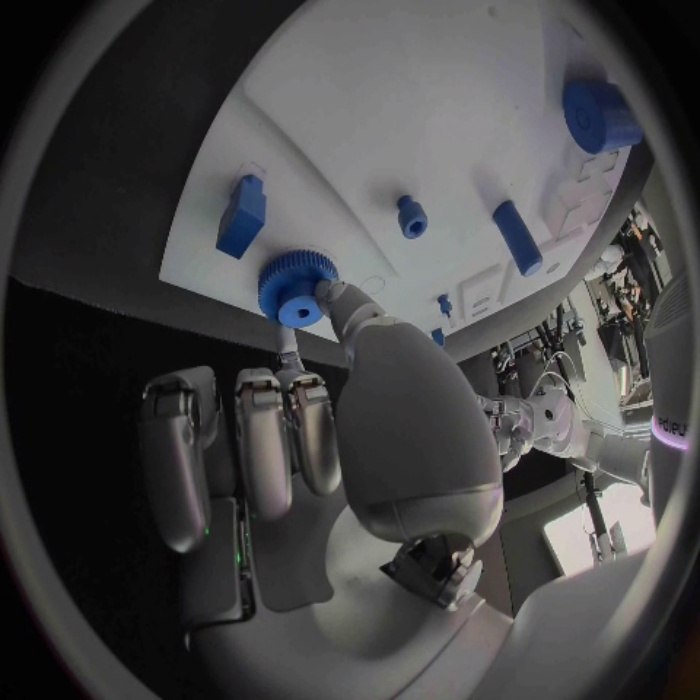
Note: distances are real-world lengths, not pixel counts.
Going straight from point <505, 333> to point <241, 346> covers 66.7 cm.
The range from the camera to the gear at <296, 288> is 12.0 cm.
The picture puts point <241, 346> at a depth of 20.8 cm.
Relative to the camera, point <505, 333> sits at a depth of 47.8 cm.
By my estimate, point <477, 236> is 10.9 cm from the camera.
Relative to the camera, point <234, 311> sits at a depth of 15.3 cm.
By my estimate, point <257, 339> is 20.3 cm from the camera.
